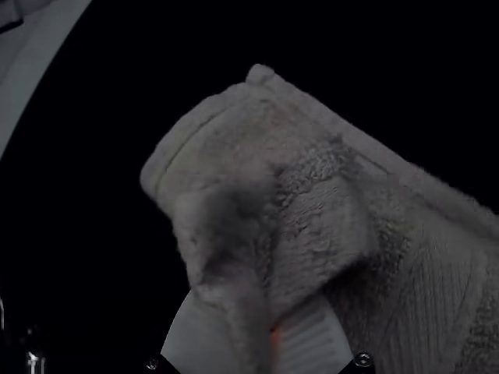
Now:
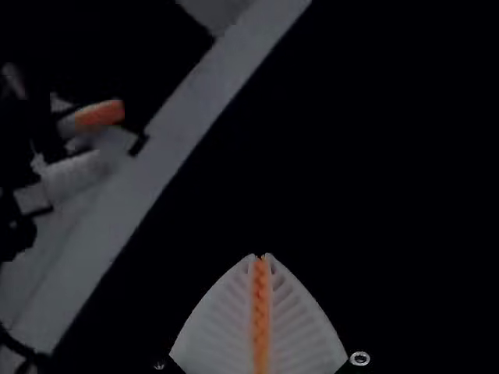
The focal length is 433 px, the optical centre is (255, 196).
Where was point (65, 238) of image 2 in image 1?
[17, 56]
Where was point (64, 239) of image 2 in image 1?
[15, 58]
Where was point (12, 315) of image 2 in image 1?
out of view
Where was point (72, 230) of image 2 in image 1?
[24, 45]
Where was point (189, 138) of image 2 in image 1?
out of view
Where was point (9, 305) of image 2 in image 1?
out of view
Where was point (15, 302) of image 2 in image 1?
out of view
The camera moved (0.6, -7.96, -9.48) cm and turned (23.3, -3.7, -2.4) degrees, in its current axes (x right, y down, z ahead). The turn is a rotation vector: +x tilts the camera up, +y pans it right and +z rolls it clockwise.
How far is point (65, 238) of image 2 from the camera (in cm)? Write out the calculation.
Same point in image 1: (17, 56)
Lens distortion: too large to triangulate
Depth by eye ~ 74.9 cm
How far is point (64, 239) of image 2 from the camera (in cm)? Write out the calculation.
Same point in image 1: (15, 58)
Lens distortion: too large to triangulate
Depth by eye ~ 74.9 cm
